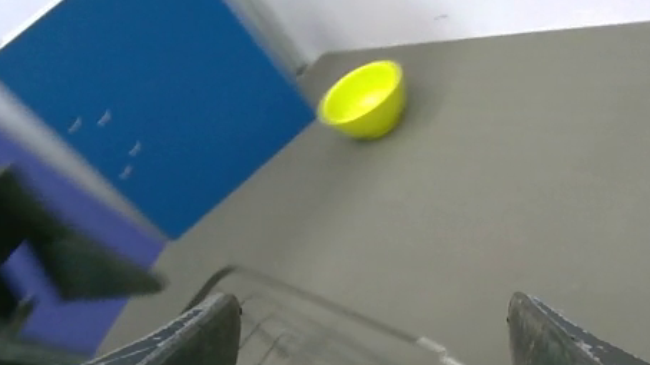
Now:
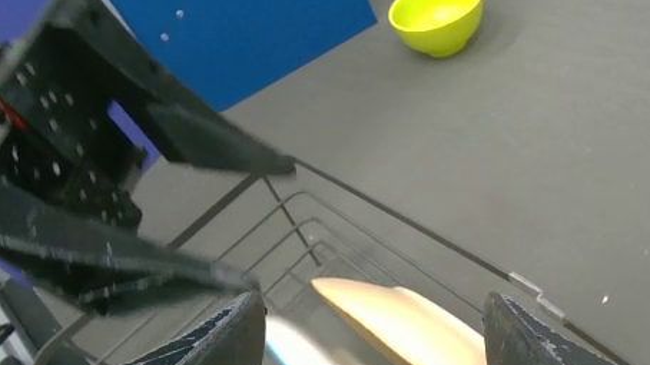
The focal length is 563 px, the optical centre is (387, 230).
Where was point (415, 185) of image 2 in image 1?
[367, 262]
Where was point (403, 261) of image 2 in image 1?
[363, 337]
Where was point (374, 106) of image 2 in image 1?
[324, 195]
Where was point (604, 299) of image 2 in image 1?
hidden
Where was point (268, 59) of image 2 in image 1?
[225, 170]
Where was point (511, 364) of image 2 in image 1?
on the gripper
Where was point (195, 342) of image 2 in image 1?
on the gripper
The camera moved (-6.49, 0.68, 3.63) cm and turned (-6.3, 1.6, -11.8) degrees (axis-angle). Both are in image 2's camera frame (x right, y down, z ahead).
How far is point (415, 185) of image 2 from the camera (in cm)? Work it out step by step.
Match in image 1: (367, 262)
Lens distortion: small
Corrected for the turn = (367, 262) rotated by (6.3, -1.6, 11.8) degrees = (352, 194)
Parallax in x = 352 - 415 = -63 px
Pixels from centre = 352 - 387 = -35 px
Depth = (focal length * move right - pixels from centre * move ahead) / parallax = (563 * (-6.49) - (-35) * 3.63) / (-63) = (-3653.87 - (-127.05)) / (-63) = -3526.82 / (-63) = 56.0 cm
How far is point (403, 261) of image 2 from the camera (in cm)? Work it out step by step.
Match in image 1: (363, 337)
Lens distortion: small
Corrected for the turn = (363, 337) rotated by (6.3, -1.6, 11.8) degrees = (333, 266)
Parallax in x = 333 - 403 = -70 px
Pixels from centre = 333 - 387 = -54 px
Depth = (focal length * move right - pixels from centre * move ahead) / parallax = (563 * (-6.49) - (-54) * 3.63) / (-70) = (-3653.87 - (-196.02)) / (-70) = -3457.85 / (-70) = 49.4 cm
